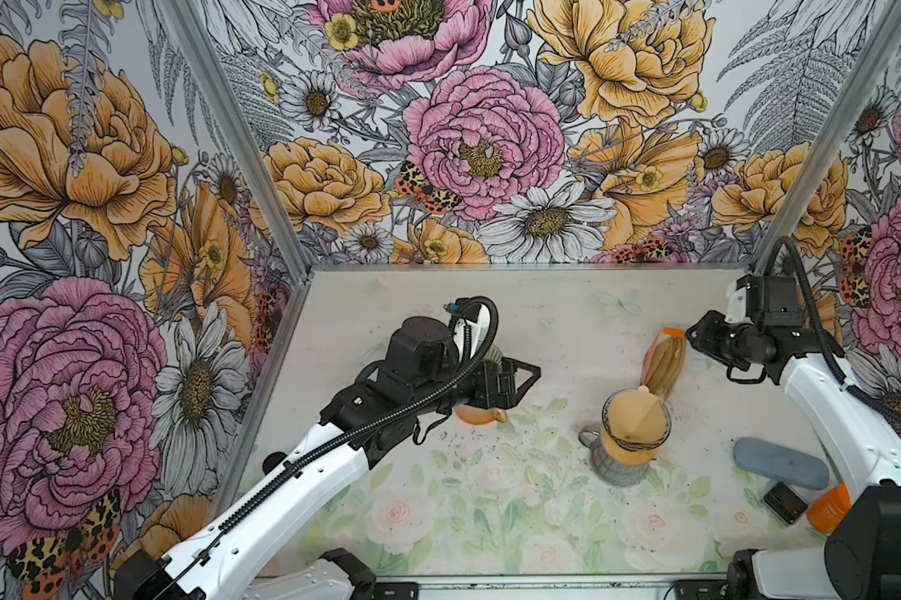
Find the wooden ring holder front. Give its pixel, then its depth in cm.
(620, 454), 80.7 cm
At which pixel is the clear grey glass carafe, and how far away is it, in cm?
(609, 470), 85.6 cm
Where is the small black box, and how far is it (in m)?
(782, 498), 0.840 m
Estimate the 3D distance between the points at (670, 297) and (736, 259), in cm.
24.7
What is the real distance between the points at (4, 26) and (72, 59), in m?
0.081
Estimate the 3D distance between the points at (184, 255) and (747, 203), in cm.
118.4
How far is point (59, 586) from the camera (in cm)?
60.1
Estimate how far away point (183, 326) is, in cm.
83.4
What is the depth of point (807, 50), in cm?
89.1
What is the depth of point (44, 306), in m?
0.586
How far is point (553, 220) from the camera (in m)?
1.185
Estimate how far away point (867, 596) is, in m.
0.429
